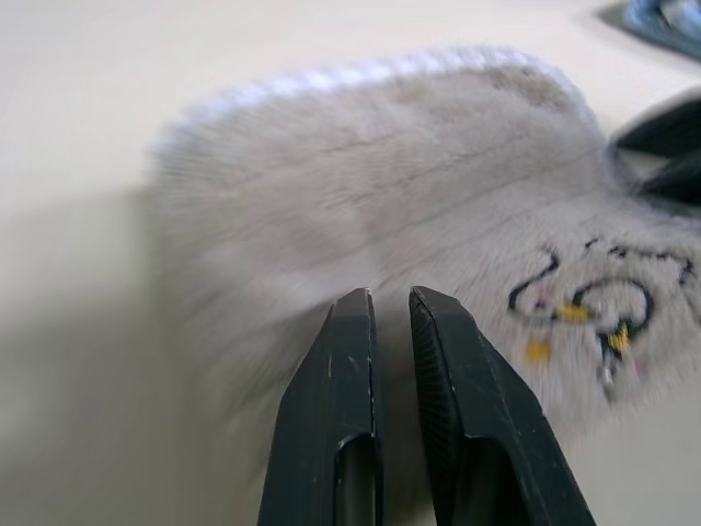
The spot at pixel [255, 307] vs the spot at pixel [558, 138], which is nearer the lens?
I'd say the spot at pixel [255, 307].

Could you work out the distance between the spot at pixel [548, 172] and the spot at pixel [392, 297]?
About 81 mm apart.

Which one is more distant from the lens: the spot at pixel [491, 110] or the spot at pixel [587, 286]?
The spot at pixel [491, 110] is the more distant one.

